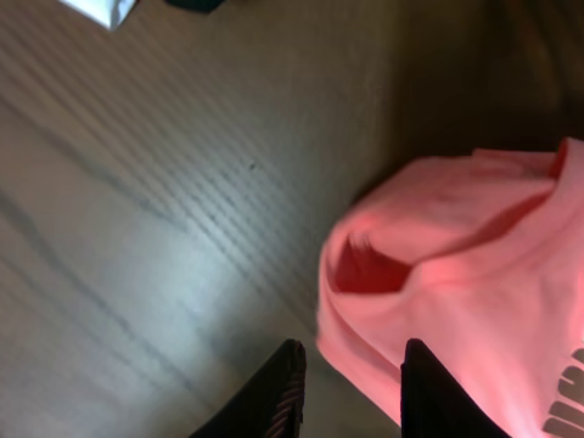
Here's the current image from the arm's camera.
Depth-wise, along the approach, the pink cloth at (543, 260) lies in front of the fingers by 9 centimeters.
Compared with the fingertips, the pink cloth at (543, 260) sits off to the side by 10 centimeters to the right.
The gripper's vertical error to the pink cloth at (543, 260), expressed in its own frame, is 3 centimeters down.
